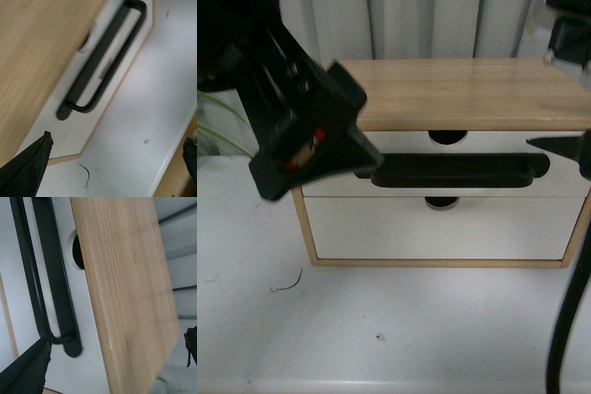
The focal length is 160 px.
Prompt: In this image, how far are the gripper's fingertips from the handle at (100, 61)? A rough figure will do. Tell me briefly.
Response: Looks like 0.12 metres.

